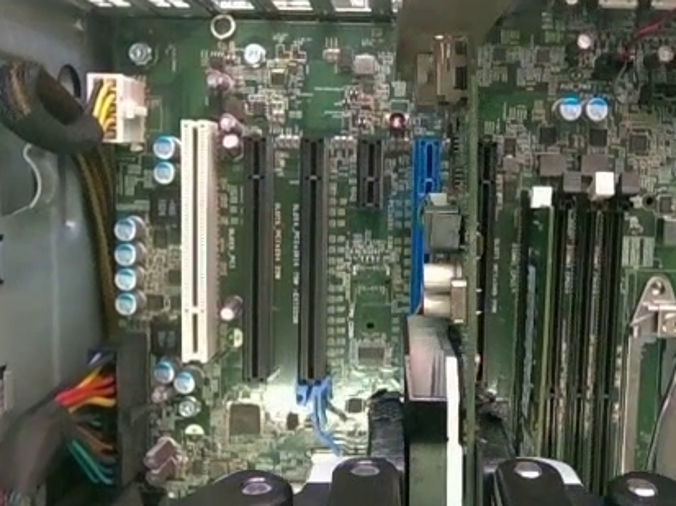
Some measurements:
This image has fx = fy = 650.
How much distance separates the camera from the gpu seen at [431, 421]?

13.0 centimetres

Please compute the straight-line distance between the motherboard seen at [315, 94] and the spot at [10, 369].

13.2 centimetres

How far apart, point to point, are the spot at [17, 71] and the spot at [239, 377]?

12.9 centimetres

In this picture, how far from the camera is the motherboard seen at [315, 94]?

23.4 centimetres

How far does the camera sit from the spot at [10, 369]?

20.2 centimetres

